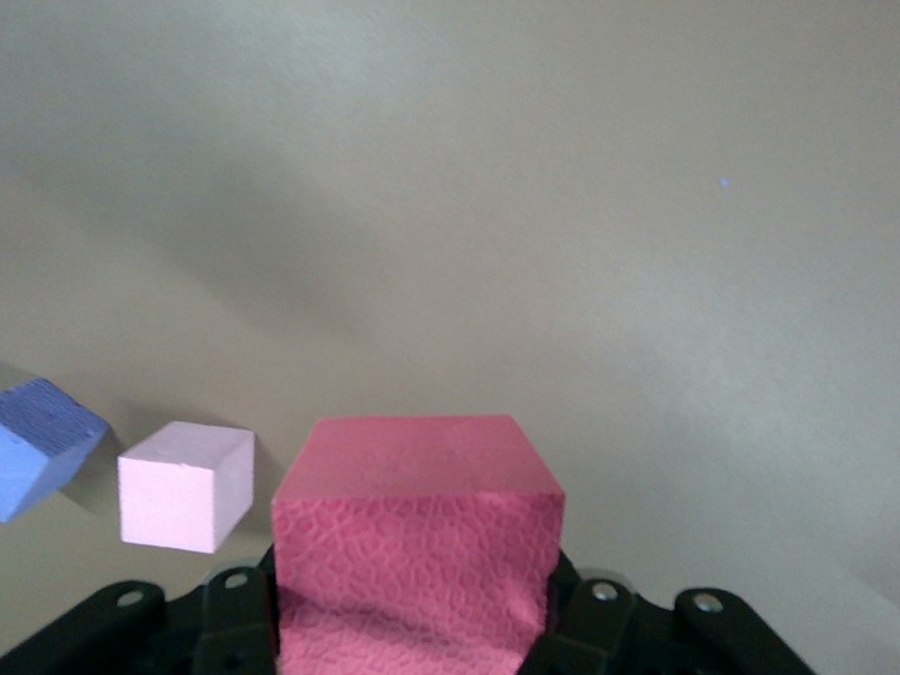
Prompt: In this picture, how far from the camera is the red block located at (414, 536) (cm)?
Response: 10.8 cm.

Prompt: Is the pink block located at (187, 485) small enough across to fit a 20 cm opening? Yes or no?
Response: Yes.

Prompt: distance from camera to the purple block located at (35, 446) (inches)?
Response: 13.4 in.

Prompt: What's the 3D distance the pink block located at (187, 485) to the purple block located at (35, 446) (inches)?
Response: 4.0 in.

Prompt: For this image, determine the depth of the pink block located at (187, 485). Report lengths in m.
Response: 0.333 m.

